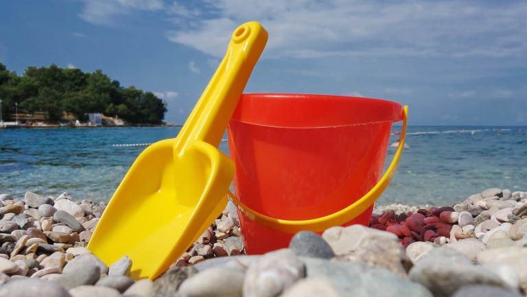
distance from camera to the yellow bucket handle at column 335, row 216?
60.4cm
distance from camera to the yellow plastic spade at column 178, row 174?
64.5cm
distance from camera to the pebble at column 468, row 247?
60.5cm
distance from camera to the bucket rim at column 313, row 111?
58.5cm
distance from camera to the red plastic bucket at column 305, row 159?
60.0cm
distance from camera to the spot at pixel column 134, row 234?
64.2cm
